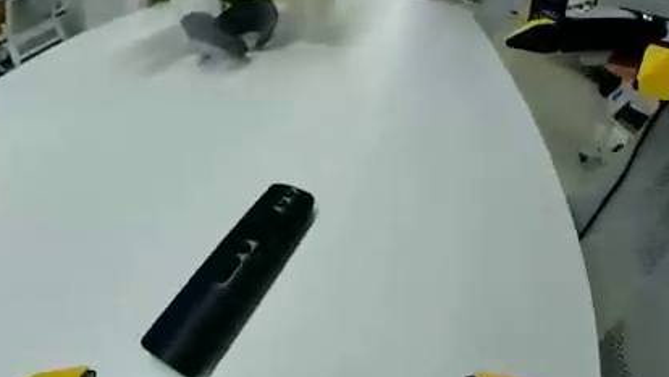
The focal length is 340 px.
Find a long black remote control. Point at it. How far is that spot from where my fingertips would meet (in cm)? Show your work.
Where the fingertips would meet: at (279, 338), depth ≈ 12.4 cm
Long black remote control: at (206, 316), depth ≈ 18.1 cm
Ahead = object depth − fingertip depth = 18.1 − 12.4 = 5.7 cm
Right of the fingertips ≈ -4.2 cm
Down from the fingertips ≈ 1.1 cm
Total distance = √(ahead² + right² + down²) = √(5.7² + (-4.2)² + 1.1²) = 7.2 cm
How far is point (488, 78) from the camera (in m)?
0.481
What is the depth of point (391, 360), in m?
0.175
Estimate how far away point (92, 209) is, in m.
0.262
